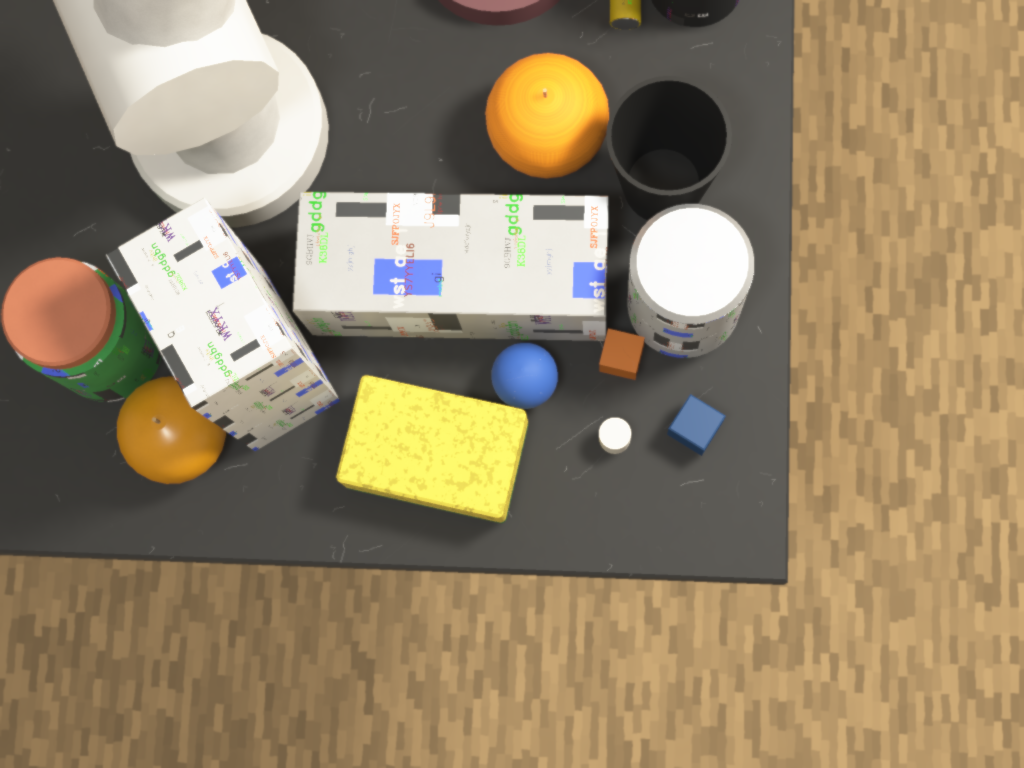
(1) What's the camera depth reading for the block at pixel column 621, row 354, in m? No need to be exact.
Solution: The block at pixel column 621, row 354 is at a depth of 1.06m.
(2) Compute the depth of the cube at pixel column 696, row 425 in camera coordinates. Answer in m. No need to be exact.
Solution: The cube at pixel column 696, row 425 lies at roughly 1.04m from the camera.
(3) How far off is the sponge at pixel column 433, row 449 from whoever took this picture, in m? No need to be exact.
Solution: The depth at the sponge at pixel column 433, row 449 is 1.04m.
(4) Kindly provide the distance between the cube at pixel column 696, row 425 and the block at pixel column 621, row 354. Answer in m. No need to be exact.
Solution: The distance of the cube at pixel column 696, row 425 from the block at pixel column 621, row 354 is about 0.07m.
